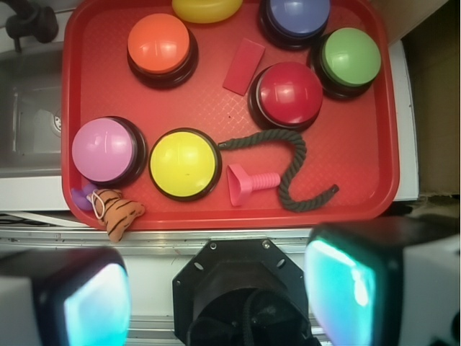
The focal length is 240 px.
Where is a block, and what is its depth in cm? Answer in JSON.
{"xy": [244, 67], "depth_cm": 28.4}
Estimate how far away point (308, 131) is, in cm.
29.2
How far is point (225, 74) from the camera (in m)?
0.292
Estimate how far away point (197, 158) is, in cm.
25.2
